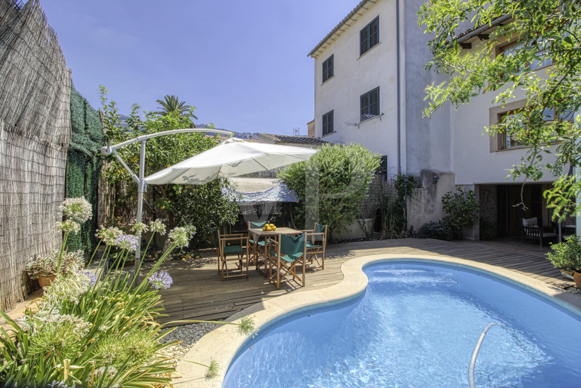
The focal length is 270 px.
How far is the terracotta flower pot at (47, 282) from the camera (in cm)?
478.9
